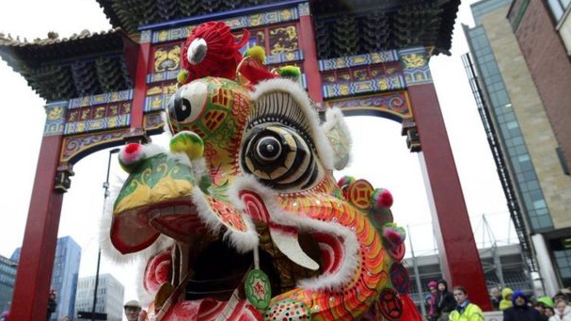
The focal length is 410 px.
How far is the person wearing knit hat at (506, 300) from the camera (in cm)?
551.6
